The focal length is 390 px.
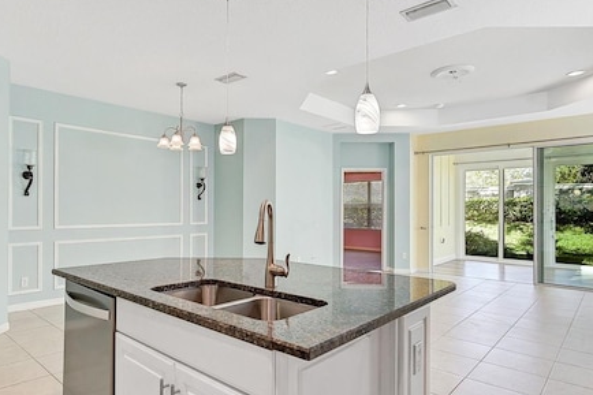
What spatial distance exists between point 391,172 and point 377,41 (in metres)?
4.64

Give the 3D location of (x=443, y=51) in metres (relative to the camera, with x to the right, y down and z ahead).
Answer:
(1.43, -1.45, 4.17)

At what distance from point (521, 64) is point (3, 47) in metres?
5.28

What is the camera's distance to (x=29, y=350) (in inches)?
120

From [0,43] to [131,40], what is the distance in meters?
1.18

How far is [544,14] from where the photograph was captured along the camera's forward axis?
3049 mm

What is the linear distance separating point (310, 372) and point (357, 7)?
253 cm

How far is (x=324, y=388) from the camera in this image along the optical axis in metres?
1.22

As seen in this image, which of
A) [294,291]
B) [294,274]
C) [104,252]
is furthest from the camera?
[104,252]

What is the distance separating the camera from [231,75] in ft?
13.7

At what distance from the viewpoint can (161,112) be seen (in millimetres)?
5676

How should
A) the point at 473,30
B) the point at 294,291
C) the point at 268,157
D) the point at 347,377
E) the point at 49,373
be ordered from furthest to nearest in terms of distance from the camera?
the point at 268,157
the point at 473,30
the point at 49,373
the point at 294,291
the point at 347,377

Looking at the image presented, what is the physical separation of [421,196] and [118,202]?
5.64 meters

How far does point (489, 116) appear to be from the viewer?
6.48m

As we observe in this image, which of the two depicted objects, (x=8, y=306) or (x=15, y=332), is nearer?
(x=15, y=332)

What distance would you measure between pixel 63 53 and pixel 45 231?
220cm

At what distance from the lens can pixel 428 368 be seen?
5.86 ft

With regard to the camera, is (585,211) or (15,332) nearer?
(15,332)

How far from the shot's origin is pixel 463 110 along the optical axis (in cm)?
670

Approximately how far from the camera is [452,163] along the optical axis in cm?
1024

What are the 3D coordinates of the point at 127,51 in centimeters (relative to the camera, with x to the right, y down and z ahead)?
(-155, -134, 343)

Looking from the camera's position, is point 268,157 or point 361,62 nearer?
point 361,62

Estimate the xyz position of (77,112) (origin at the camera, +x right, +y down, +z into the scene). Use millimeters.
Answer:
(-2848, -1100, 4759)
